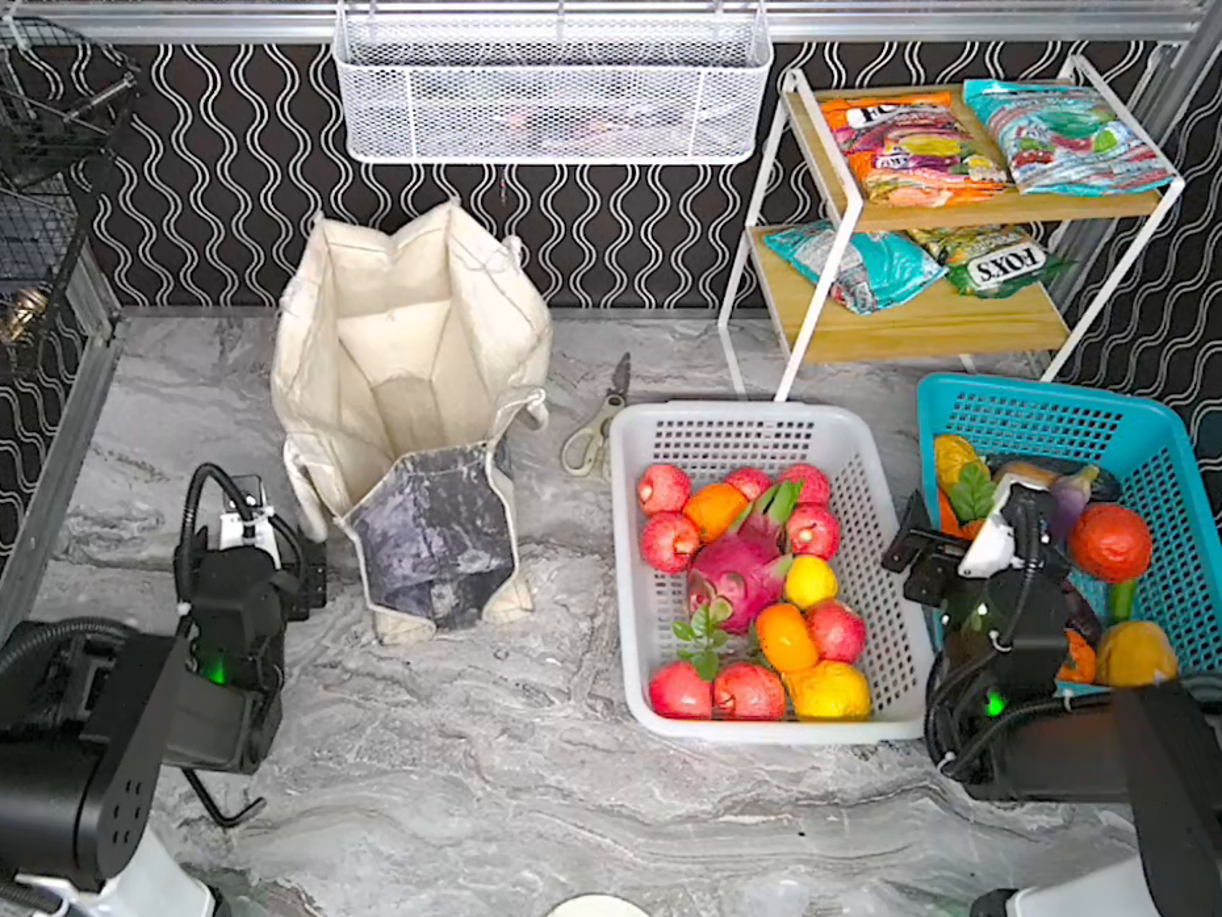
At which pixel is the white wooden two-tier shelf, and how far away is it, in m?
(961, 214), 0.838 m
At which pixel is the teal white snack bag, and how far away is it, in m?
(878, 268), 1.010 m
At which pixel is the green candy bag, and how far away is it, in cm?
(987, 263), 101.9 cm
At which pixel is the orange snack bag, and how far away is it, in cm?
(905, 151), 84.1 cm
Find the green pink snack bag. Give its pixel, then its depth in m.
(1057, 139), 0.862 m
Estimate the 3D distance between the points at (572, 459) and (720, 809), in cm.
38.9
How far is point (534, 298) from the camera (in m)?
0.930
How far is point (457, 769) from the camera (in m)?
0.876
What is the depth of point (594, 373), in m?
1.170
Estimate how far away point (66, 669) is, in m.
0.549
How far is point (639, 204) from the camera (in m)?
1.145
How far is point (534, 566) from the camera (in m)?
1.006
